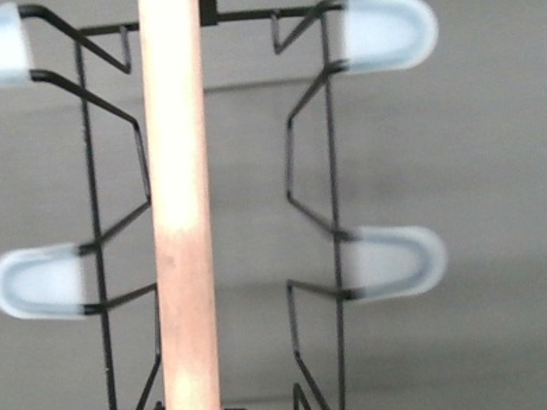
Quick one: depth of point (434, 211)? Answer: about 16.3 in
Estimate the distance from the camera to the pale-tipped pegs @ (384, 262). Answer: about 6.2 in
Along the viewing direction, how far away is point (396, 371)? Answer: about 16.5 in
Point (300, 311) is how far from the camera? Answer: about 16.3 in
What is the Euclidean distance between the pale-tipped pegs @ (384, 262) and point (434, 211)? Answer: about 10.7 in
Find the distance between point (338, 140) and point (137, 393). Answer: about 9.9 in
